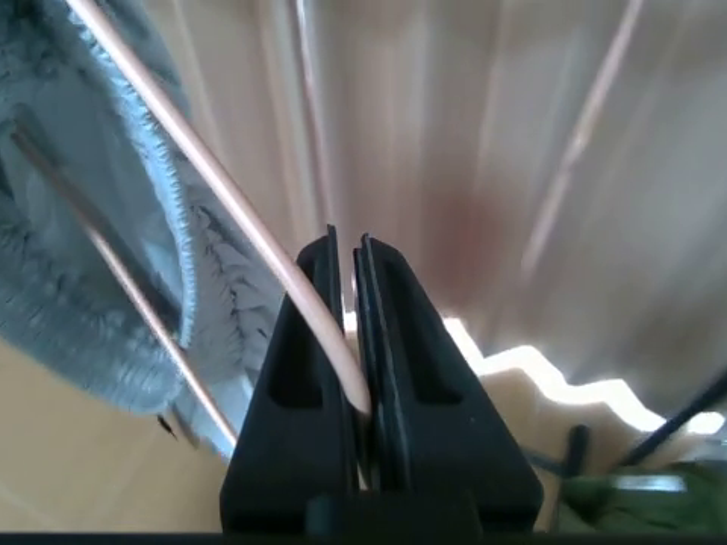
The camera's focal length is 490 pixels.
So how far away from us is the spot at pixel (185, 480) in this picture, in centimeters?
103.7 cm.

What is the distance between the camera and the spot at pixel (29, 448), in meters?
1.082 m.

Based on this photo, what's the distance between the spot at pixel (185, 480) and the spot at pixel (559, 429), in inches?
31.6 in.

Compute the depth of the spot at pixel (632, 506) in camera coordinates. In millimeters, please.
591 mm.

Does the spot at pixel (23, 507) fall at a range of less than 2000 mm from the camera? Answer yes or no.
Yes.

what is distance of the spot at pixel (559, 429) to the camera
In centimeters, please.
106.8 cm.

